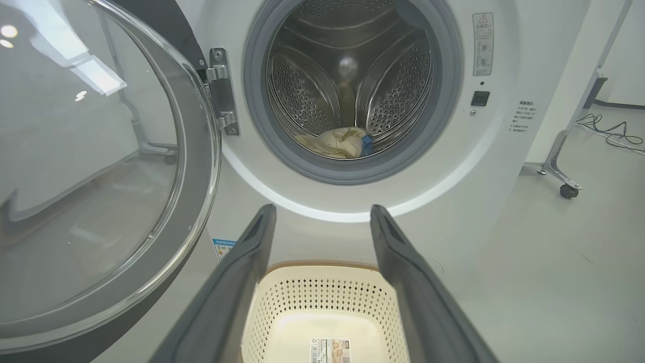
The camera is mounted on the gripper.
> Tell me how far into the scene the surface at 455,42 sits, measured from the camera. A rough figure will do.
32 centimetres
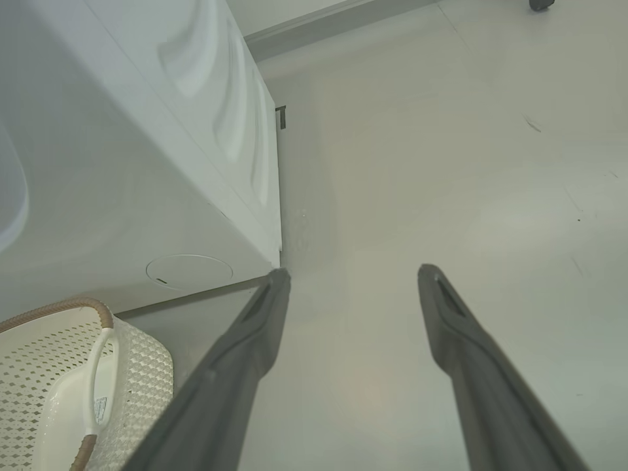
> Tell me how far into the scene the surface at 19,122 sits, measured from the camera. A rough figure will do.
23 centimetres
